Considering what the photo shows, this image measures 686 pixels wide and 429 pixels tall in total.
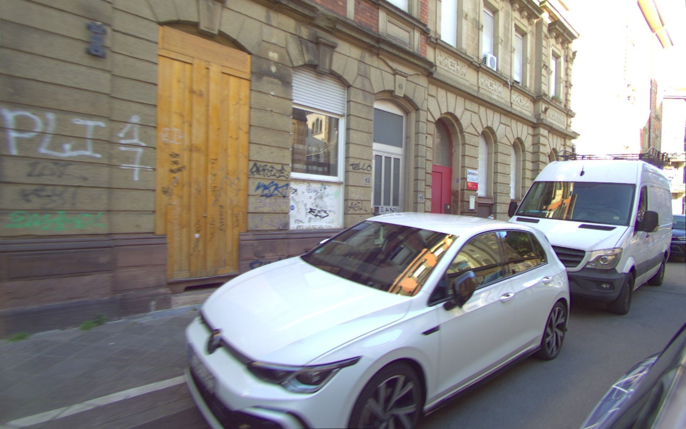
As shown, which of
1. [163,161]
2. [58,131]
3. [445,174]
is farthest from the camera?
[445,174]

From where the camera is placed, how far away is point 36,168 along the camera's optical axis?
3820 mm

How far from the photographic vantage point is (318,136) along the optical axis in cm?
713

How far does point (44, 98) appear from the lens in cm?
386

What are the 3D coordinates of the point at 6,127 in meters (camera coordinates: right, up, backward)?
(-3.45, 0.83, -3.69)

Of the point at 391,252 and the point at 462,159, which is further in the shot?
the point at 462,159

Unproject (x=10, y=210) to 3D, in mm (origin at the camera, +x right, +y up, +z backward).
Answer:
(-3416, -3, -3699)

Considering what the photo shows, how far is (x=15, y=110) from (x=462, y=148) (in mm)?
9206

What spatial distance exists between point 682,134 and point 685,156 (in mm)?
2456

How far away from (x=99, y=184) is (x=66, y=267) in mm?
972

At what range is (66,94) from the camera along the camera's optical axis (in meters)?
4.00

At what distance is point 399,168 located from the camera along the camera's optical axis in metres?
8.40

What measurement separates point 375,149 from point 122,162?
16.1 ft

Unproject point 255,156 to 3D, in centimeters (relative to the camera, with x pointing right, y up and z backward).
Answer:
(-132, 82, -563)

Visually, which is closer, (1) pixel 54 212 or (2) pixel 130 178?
(1) pixel 54 212

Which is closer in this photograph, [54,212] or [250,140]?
[54,212]

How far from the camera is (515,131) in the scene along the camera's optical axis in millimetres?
11783

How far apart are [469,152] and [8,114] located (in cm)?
942

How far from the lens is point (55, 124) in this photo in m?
3.95

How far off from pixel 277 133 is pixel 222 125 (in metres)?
0.95

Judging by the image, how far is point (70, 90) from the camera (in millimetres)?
4024

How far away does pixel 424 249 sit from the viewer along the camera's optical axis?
4.02m

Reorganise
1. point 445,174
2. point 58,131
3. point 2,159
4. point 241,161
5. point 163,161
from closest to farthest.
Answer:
point 2,159, point 58,131, point 163,161, point 241,161, point 445,174
